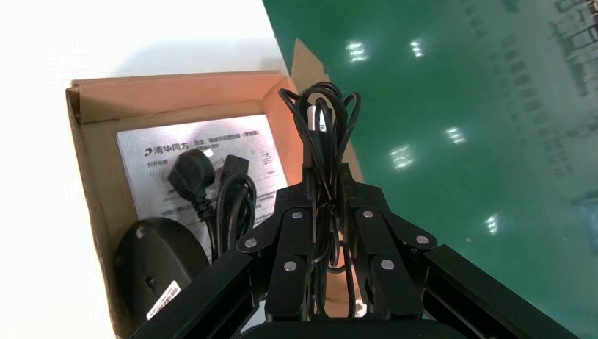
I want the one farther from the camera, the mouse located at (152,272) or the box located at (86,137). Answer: box
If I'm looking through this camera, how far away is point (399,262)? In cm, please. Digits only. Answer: 8.8
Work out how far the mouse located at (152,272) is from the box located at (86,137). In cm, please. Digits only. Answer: 10.3
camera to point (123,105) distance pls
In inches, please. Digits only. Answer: 8.5
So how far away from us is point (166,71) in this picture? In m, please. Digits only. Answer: 0.260
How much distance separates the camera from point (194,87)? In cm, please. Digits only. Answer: 23.1
